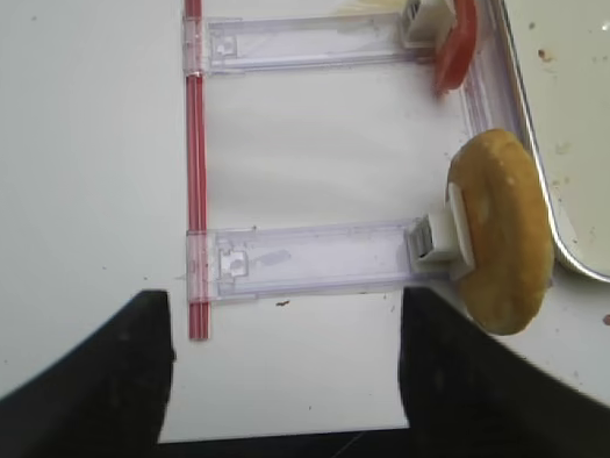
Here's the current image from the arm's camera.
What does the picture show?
A white surface with two clear strips joined to a red rod, white blocks holding a golden-brown disc and a red piece, and part of a tray at the right, with two dark gripper fingers at the bottom.
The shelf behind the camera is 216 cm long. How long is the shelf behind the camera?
The shelf is 216 cm long.
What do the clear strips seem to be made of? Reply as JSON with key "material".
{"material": "plastic"}
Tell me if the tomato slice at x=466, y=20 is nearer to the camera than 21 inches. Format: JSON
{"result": true}
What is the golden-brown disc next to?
It is next to the tray on the right.
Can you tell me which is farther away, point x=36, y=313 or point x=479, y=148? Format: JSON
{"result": "point x=36, y=313"}
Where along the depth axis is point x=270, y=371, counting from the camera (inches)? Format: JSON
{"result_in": 11.6}
